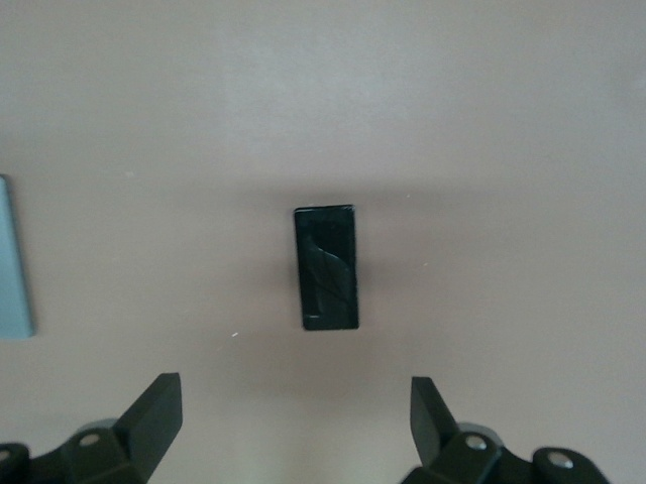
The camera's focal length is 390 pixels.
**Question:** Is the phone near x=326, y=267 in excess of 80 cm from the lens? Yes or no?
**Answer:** No

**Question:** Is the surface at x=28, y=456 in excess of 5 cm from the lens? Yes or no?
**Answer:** Yes

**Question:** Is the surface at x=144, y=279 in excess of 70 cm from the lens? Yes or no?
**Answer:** No

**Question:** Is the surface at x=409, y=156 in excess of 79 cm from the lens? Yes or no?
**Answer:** No

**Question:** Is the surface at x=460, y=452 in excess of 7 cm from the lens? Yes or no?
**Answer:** Yes

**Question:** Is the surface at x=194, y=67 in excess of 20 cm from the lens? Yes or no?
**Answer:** Yes

